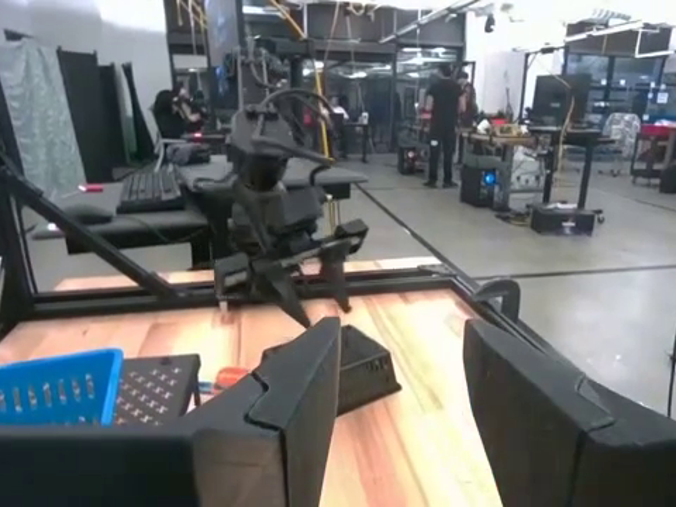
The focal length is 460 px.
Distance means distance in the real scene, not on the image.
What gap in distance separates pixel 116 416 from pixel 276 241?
256 millimetres

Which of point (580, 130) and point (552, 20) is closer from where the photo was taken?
point (580, 130)

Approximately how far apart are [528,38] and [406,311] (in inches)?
204.82

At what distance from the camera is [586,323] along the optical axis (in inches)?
98.09

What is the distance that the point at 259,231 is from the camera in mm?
524

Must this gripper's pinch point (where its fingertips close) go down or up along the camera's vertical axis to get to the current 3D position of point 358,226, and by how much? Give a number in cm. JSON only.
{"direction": "up", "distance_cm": 5.3}

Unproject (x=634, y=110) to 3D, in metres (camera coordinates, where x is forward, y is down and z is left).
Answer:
(4.856, -1.597, -3.308)

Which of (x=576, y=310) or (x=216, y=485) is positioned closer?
(x=216, y=485)

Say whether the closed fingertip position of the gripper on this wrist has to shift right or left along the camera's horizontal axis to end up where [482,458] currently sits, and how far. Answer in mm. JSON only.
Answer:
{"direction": "right", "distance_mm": 127}

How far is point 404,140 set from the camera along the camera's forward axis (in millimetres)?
5560

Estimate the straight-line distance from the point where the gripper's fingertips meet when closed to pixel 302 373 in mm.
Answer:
41

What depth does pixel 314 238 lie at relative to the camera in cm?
53.3

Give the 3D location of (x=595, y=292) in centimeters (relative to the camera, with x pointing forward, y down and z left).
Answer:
(288.6, 25.4, -169.3)

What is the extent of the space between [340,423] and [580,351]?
2.131 meters

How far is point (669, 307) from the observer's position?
2.670 meters

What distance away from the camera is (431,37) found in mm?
5194

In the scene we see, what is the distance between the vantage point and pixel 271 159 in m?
0.497

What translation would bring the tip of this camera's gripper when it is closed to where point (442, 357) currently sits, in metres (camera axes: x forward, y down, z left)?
(0.522, 0.125, -0.130)

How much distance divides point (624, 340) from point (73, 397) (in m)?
2.672

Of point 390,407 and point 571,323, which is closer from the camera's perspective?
point 390,407

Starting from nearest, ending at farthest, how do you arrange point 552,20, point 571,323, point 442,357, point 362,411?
1. point 362,411
2. point 442,357
3. point 571,323
4. point 552,20

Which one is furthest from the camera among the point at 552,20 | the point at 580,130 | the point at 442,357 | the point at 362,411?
the point at 552,20

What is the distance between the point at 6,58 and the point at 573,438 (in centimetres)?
569.7

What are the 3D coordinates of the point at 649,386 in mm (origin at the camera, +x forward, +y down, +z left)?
(1925, 592, -1389)

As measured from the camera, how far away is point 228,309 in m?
0.776

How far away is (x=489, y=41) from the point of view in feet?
16.538

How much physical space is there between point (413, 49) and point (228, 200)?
4872 millimetres
